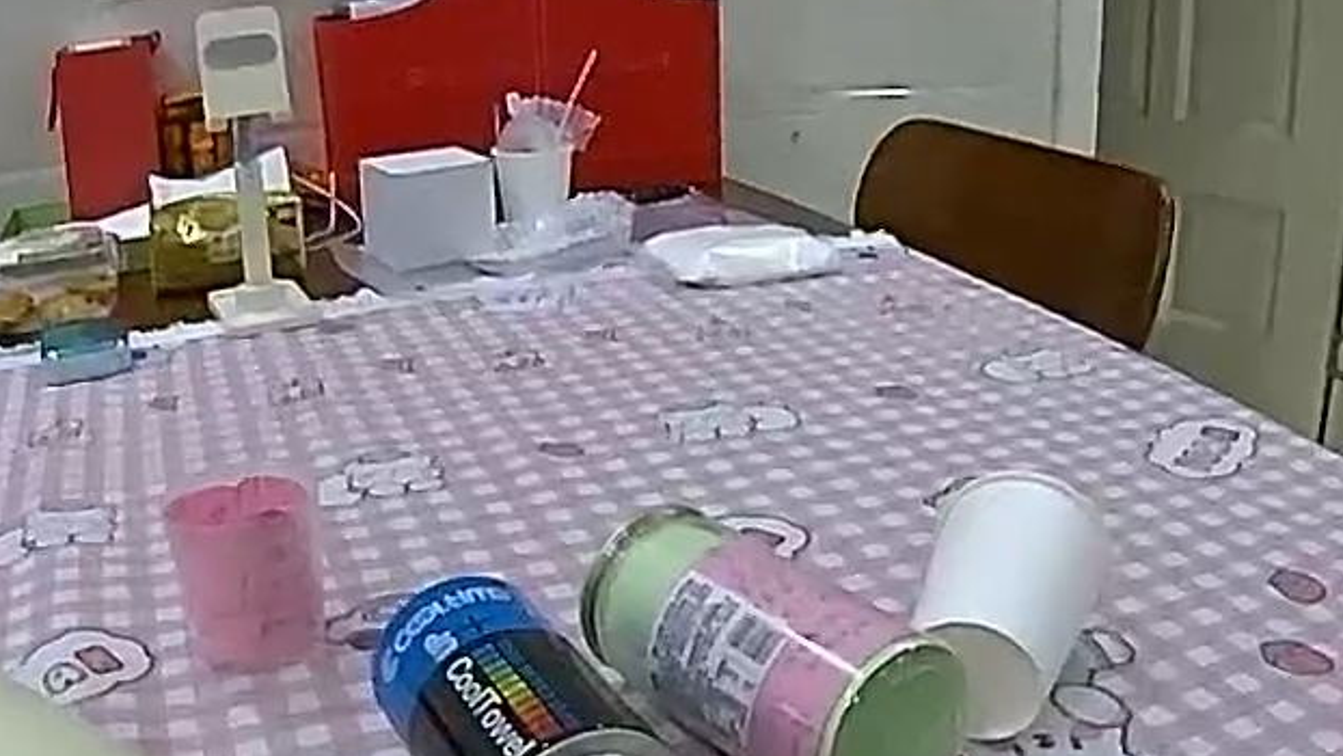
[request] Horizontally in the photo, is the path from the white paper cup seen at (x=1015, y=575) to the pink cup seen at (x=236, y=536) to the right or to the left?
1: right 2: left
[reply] 2
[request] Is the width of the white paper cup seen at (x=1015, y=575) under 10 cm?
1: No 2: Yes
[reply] 2
